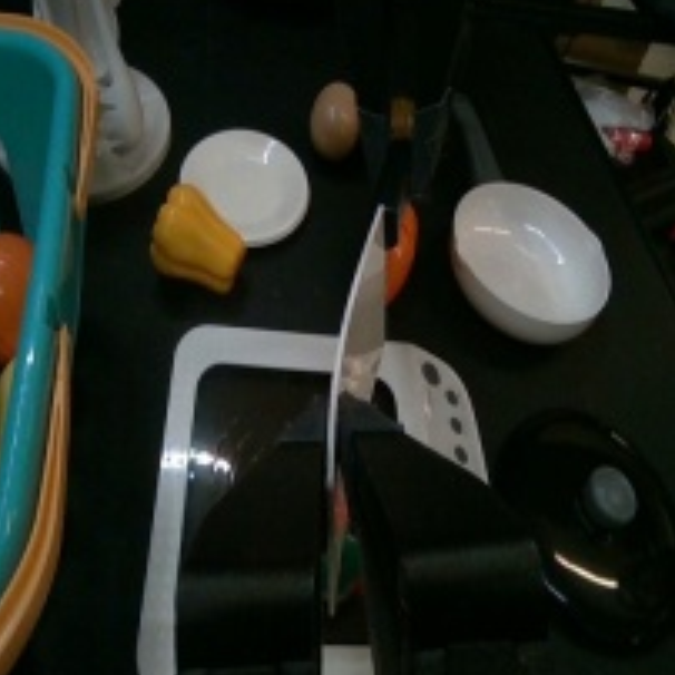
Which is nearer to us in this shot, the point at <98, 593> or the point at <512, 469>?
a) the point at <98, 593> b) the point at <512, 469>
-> a
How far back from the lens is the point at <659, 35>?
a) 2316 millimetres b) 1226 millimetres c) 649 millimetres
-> c
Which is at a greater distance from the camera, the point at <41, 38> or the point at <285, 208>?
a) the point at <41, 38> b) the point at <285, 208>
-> b
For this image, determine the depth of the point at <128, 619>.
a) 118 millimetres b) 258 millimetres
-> b
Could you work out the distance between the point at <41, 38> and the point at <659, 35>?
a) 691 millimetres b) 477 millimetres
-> a
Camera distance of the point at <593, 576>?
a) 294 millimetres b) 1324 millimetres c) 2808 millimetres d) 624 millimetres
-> a
